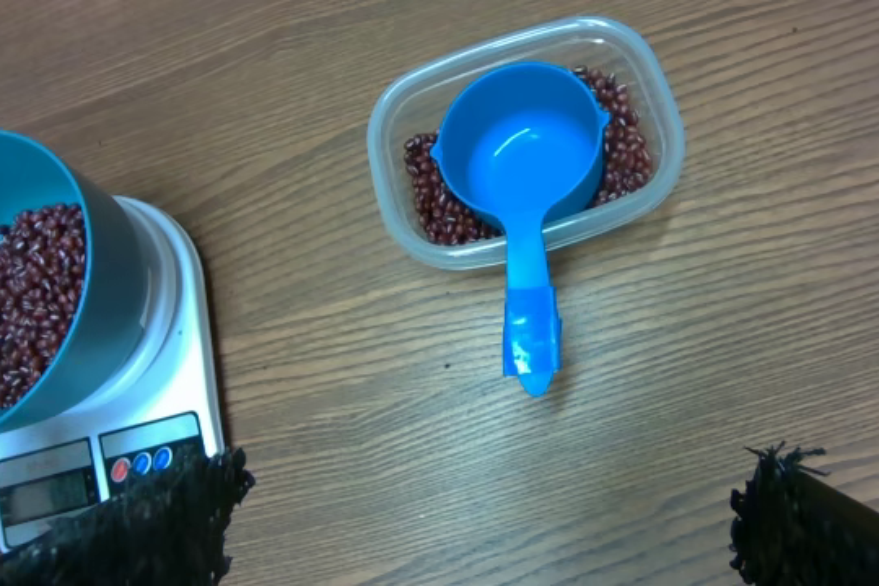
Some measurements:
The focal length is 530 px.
1. Could you work out how far sideways the hand must move to line up with the small blue scoop?
13 millimetres to the right
2. What left-right shift would put the TCP in line with the bowl @ 26,179?
A. 283 millimetres to the right
B. 283 millimetres to the left
B
3. Relative to the claw's center line in the wrist camera, how far up or down is the small blue scoop?
17 millimetres up
